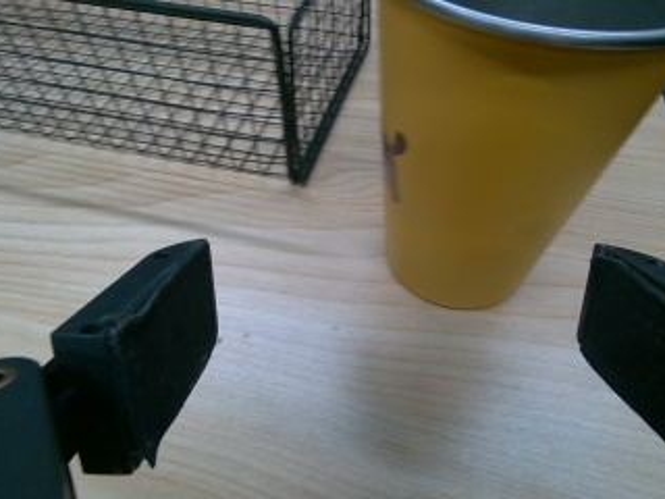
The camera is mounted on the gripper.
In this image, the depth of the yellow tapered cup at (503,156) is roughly 0.108 m.
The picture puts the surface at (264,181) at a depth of 0.221 m.
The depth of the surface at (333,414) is 0.150 m.
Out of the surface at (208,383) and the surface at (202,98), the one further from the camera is the surface at (202,98).
